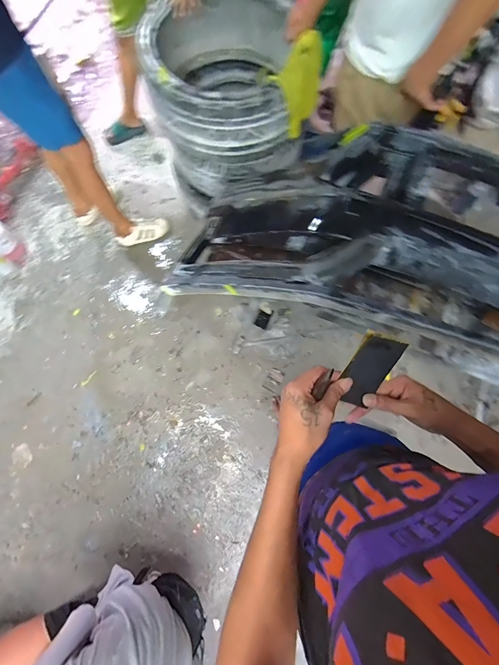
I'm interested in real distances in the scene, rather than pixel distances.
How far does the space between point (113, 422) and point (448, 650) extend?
148.3 cm

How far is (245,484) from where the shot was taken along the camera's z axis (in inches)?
52.50

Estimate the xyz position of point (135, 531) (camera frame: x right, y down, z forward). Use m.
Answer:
(-0.508, 0.887, 1.288)

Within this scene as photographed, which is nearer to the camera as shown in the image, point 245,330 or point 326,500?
point 326,500

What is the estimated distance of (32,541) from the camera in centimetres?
126.9

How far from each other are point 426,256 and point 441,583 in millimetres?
534

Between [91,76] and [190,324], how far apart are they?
5.974ft

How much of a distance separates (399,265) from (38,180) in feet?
6.996

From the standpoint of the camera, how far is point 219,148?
1109 millimetres

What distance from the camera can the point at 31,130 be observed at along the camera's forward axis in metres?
1.071

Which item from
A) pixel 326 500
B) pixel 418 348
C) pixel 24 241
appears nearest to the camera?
pixel 326 500

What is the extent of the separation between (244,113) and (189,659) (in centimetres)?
178.0

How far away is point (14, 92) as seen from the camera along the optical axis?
0.985 meters

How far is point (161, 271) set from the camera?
5.639ft

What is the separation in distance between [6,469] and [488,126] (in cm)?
270.2

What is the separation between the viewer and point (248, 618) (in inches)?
11.67

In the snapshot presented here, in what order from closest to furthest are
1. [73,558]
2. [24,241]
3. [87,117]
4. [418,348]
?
1. [418,348]
2. [73,558]
3. [24,241]
4. [87,117]

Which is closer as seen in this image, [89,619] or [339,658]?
[339,658]

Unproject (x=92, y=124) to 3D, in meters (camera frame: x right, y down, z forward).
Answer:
(-0.969, -1.281, 1.785)

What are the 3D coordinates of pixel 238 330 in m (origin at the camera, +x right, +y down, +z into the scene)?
(-0.060, -0.008, 1.516)

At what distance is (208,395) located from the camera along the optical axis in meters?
1.439

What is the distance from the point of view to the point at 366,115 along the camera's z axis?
93.0 cm

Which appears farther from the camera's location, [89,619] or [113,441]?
[113,441]
